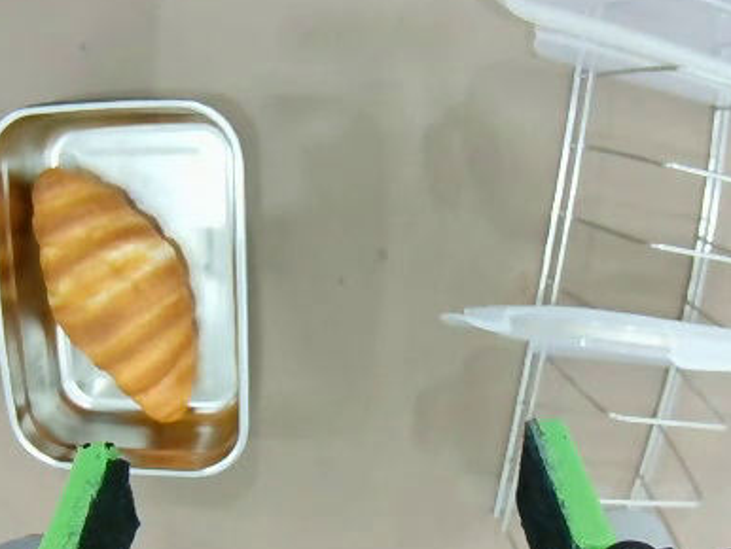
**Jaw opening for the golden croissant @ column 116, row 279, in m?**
0.069

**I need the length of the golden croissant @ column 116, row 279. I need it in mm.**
126

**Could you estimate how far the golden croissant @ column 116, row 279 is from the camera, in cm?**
32.7

